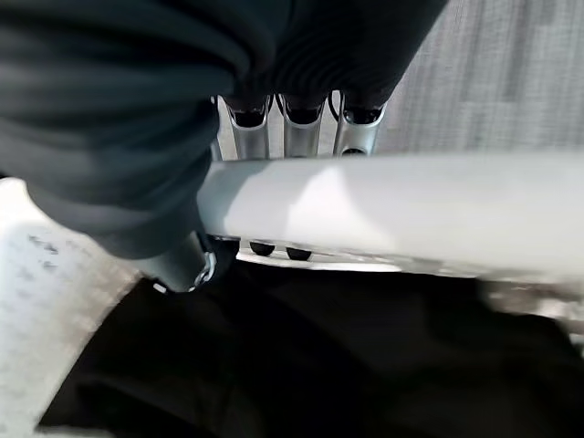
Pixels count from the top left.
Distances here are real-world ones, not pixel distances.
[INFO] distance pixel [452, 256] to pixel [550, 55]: 62.8 centimetres
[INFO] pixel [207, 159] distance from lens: 6.8 centimetres
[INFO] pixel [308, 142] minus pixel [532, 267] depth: 7.2 centimetres
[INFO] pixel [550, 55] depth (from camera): 45.4 centimetres
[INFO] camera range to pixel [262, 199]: 8.2 centimetres
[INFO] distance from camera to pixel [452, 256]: 7.0 centimetres
